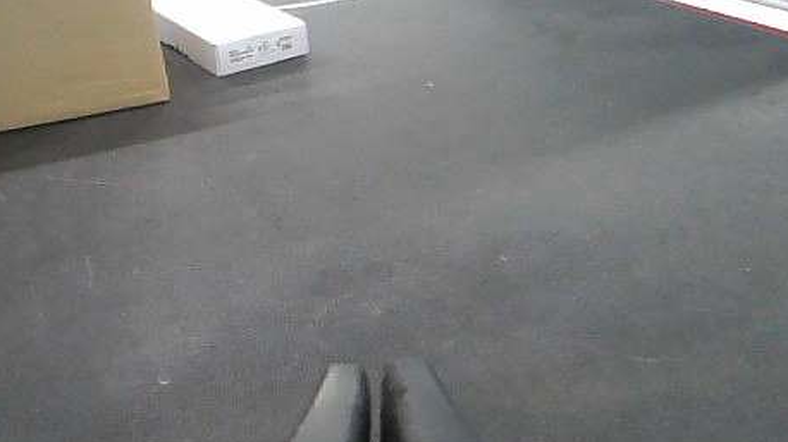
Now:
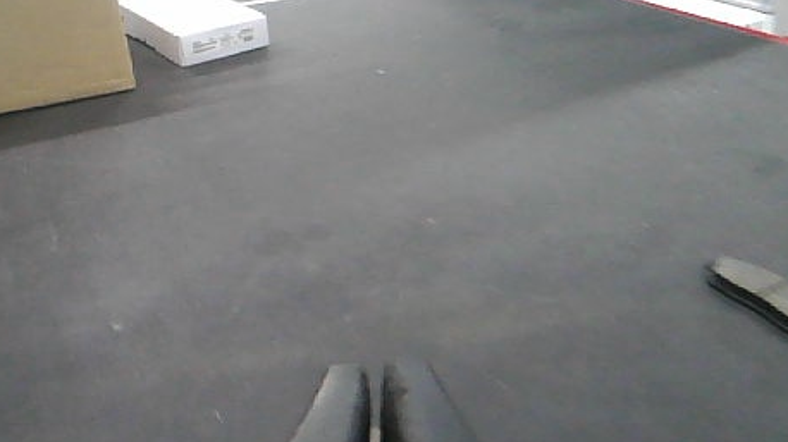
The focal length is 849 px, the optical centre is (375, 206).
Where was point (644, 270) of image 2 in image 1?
[755, 325]
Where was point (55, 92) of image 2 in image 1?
[86, 104]
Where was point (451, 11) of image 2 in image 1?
[499, 18]
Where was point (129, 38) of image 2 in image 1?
[163, 46]
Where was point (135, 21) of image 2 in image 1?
[167, 27]
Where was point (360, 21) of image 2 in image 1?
[403, 28]
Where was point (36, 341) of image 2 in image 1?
[74, 397]
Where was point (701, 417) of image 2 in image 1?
out of view
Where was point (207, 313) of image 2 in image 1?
[263, 367]
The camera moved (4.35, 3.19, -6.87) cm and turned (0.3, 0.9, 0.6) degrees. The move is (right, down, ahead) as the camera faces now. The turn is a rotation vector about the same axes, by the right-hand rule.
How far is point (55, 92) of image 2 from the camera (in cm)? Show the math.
In image 1: (86, 104)
Lens distortion: small
Without the rotation = (86, 104) rotated by (-0.3, -0.9, -0.6) degrees = (70, 111)
Parallax in y = 111 - 92 = 19 px
Pixels from centre = 111 - 206 = -95 px
Depth = (focal length * move down - pixels from centre * move ahead) / parallax = (849 * 3.19 - (-95) * (-6.87)) / 19 = (2708.31 - 652.65) / 19 = 2055.66 / 19 = 108.2 cm
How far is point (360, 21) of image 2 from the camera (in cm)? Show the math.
In image 1: (403, 28)
Lens distortion: small
Without the rotation = (403, 28) rotated by (-0.3, -0.9, -0.6) degrees = (388, 32)
Parallax in x = 388 - 360 = 28 px
Pixels from centre = 388 - 375 = 13 px
Depth = (focal length * move right - pixels from centre * move ahead) / parallax = (849 * 4.35 - 13 * (-6.87)) / 28 = (3693.15 - (-89.31)) / 28 = 3782.46 / 28 = 135.1 cm
